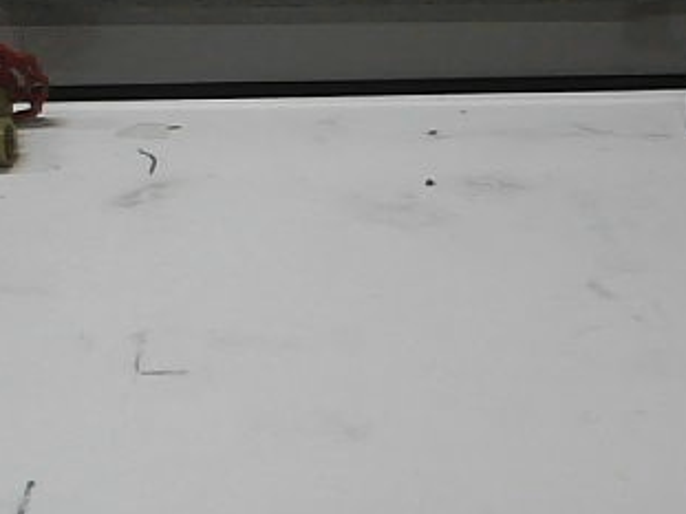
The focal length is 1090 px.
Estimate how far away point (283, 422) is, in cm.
37.7
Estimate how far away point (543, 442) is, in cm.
36.6
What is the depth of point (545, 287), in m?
0.456
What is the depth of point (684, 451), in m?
0.360
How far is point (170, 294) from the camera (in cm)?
45.5
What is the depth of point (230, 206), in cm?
53.3
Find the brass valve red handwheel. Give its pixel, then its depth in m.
(3, 89), 0.602 m
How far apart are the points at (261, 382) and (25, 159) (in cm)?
24.4
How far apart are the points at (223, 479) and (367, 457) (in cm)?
4.7
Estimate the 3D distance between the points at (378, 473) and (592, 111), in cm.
33.6
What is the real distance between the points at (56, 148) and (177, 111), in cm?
7.8
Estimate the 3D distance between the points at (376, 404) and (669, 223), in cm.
19.1
